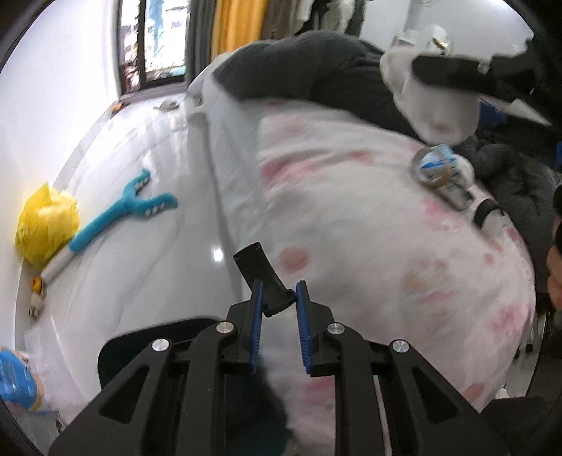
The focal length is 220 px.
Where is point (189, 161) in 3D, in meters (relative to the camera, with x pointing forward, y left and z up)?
(0.865, 0.404, 0.319)

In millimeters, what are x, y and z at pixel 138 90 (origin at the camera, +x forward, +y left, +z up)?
(1397, 1364, 1371)

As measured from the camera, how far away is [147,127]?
1058mm

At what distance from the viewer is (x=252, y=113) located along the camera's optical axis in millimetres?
288

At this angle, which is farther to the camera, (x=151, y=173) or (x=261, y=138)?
(x=151, y=173)

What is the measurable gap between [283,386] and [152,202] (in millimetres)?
706

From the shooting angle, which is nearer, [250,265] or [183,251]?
[250,265]

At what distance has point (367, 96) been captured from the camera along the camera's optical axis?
30.7 centimetres

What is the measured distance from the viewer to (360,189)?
174 millimetres

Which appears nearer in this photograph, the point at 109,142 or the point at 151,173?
the point at 151,173

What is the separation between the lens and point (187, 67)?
48.56 inches

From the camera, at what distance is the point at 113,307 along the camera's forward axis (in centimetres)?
44.9

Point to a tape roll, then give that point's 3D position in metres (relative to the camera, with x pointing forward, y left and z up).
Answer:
[430,170], at (0.223, -0.196, 0.081)

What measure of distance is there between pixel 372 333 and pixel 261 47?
37.1cm

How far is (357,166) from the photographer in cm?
19.7

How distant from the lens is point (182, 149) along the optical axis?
0.919m

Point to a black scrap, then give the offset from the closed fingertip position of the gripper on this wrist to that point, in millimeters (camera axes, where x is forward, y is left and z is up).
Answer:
[255,269], offset (-2, 15, 13)

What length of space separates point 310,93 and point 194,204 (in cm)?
55.5

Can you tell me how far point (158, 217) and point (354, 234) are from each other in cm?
69.7
